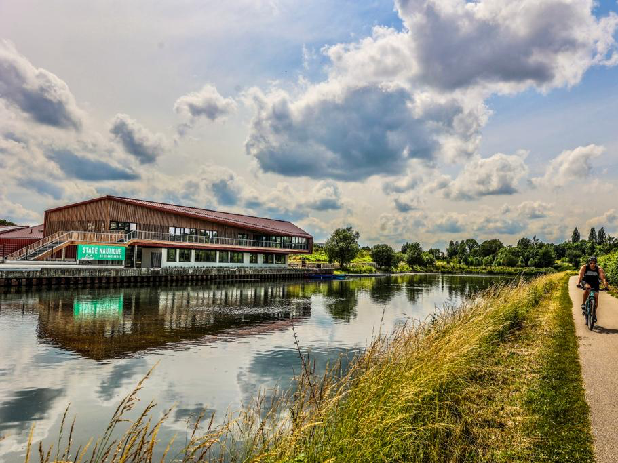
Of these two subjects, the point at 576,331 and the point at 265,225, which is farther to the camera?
the point at 265,225

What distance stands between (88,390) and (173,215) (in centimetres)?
4544

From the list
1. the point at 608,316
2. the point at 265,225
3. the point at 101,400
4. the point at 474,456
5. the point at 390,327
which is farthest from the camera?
the point at 265,225

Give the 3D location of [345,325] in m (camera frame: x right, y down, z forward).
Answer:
(1.91, 4.87, 21.62)

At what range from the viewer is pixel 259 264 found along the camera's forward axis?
2542 inches

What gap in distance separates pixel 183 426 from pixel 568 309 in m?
16.4

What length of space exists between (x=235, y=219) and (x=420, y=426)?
63.4 meters

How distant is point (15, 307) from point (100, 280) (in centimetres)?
1523

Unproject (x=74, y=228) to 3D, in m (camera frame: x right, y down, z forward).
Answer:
(-30.20, -0.44, 53.44)

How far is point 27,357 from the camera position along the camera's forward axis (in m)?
13.8

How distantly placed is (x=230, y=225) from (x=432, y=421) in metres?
56.1

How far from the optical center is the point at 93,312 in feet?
77.7

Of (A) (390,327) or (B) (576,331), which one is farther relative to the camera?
(A) (390,327)

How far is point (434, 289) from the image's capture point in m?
48.7

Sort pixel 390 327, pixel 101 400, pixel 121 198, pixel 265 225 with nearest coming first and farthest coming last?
pixel 101 400 < pixel 390 327 < pixel 121 198 < pixel 265 225

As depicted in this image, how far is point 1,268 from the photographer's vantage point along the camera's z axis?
3541 cm

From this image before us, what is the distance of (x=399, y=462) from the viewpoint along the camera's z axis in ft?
16.2

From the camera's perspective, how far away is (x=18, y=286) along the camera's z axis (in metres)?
34.8

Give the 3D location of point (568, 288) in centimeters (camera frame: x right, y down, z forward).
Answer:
(2018, 444, 3234)

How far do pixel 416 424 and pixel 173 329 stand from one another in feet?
51.1

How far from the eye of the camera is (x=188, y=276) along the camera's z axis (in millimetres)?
47688

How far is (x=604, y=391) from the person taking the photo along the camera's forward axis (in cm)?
709
